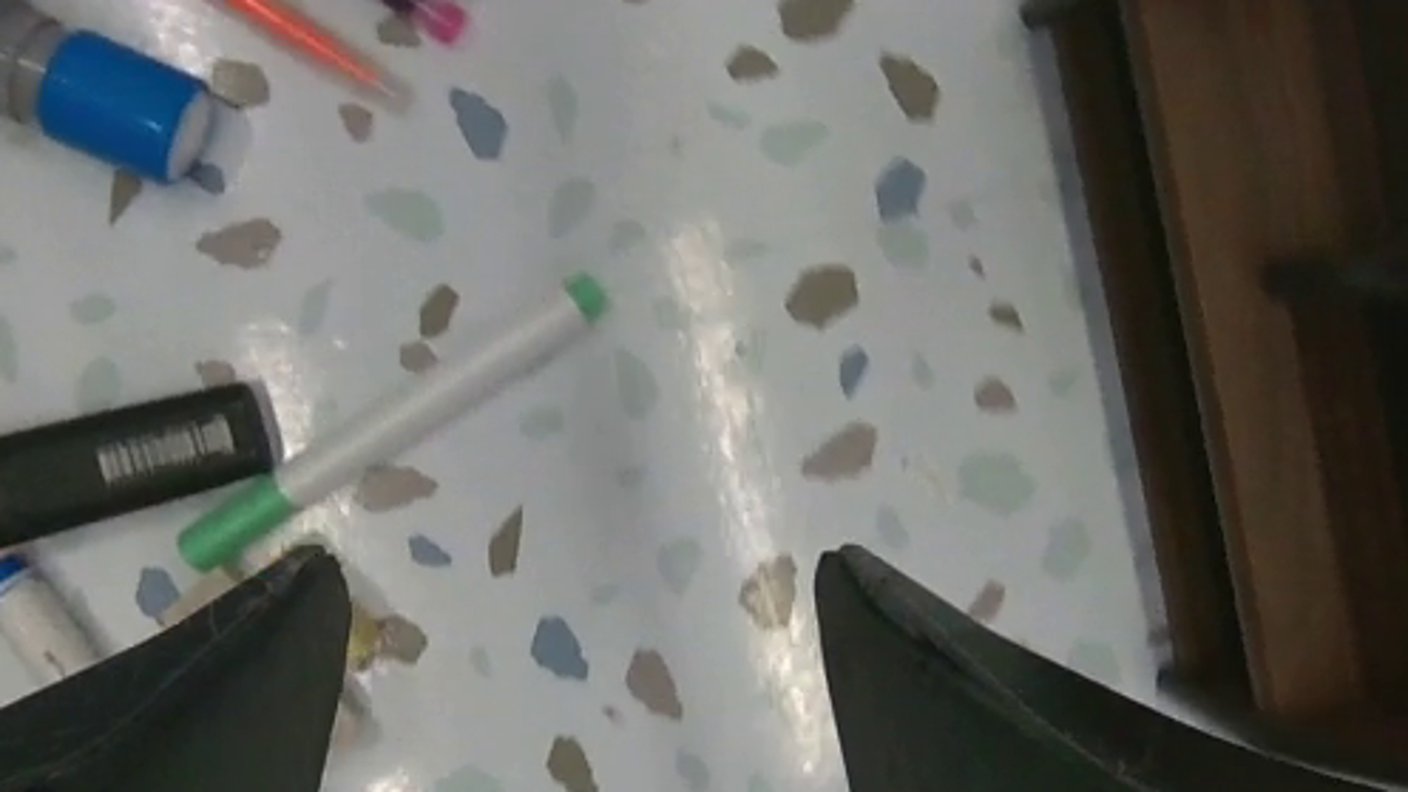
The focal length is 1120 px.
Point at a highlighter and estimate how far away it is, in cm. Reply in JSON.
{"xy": [32, 484], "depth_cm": 26.9}
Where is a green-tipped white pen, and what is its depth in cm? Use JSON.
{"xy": [461, 384], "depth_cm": 28.0}
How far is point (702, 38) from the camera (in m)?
0.279
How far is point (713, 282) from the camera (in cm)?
28.3
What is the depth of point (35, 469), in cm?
26.9
